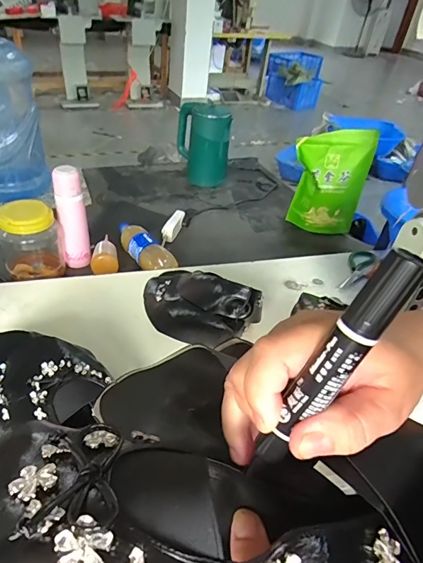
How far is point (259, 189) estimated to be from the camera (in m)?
1.417

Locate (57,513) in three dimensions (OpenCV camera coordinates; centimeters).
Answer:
(-5.8, 8.7, 13.6)

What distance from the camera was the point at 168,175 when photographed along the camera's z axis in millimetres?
1408

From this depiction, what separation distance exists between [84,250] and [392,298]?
0.892 meters

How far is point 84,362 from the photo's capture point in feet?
1.768

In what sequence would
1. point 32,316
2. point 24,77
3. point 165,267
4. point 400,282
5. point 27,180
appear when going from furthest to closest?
point 27,180
point 24,77
point 165,267
point 32,316
point 400,282

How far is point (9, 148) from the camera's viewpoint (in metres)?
1.065

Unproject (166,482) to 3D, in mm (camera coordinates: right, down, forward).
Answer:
(-19, 84, 157)

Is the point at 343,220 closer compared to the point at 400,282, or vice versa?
the point at 400,282

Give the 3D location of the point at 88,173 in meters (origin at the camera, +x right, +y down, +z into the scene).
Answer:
(-0.428, -0.370, 1.395)

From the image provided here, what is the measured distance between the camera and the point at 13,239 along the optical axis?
826mm

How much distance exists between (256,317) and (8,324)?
450mm

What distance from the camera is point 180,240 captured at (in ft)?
3.610

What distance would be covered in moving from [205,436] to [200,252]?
882 mm

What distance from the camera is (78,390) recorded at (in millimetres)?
498

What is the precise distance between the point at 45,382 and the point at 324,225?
930mm

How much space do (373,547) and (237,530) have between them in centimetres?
6.8

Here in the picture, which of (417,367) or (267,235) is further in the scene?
(267,235)

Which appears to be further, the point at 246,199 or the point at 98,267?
the point at 246,199

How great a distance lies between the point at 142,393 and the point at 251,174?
1284 millimetres

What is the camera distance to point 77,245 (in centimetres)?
93.8

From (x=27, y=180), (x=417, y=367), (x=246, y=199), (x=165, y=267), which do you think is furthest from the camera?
(x=246, y=199)

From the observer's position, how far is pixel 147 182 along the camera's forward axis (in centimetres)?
137.4
